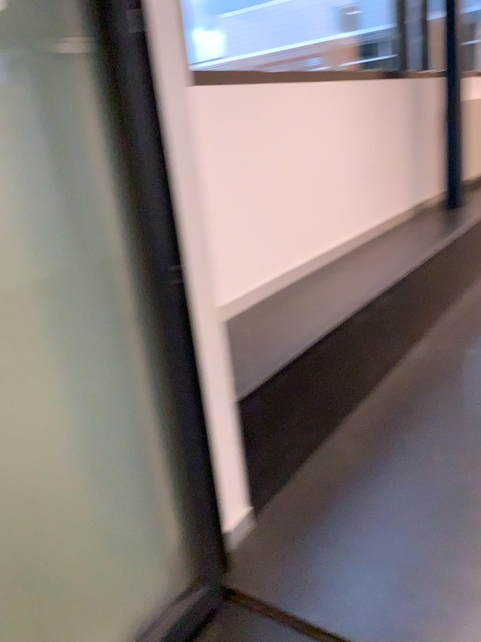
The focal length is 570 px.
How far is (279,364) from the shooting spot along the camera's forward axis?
231cm

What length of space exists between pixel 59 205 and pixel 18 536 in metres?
0.78

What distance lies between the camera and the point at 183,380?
177 centimetres

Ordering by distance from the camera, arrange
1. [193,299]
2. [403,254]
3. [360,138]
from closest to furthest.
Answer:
[193,299] → [403,254] → [360,138]

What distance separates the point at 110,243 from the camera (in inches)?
55.5

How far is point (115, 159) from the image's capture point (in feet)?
4.38

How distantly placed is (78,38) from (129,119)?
210 millimetres

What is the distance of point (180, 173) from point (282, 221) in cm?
103

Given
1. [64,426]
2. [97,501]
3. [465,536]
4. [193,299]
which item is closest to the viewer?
[64,426]

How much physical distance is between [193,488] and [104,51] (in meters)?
1.24

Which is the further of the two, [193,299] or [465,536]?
[193,299]

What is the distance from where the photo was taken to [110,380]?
60.5 inches

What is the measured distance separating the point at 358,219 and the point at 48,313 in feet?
10.6

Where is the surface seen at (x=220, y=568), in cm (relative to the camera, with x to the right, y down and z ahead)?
(-6, 81, 189)

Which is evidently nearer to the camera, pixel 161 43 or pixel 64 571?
pixel 64 571

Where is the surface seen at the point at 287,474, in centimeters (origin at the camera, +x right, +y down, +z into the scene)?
(19, 62, 233)

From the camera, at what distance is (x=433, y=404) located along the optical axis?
2.72m

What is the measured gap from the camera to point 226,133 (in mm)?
2798

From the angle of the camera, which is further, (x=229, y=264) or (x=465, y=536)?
(x=229, y=264)

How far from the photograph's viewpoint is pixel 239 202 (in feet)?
9.69

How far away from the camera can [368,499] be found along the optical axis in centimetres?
213

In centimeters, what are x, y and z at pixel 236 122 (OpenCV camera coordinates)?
(-2, -100, 286)

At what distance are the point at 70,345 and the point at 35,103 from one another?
22.4 inches
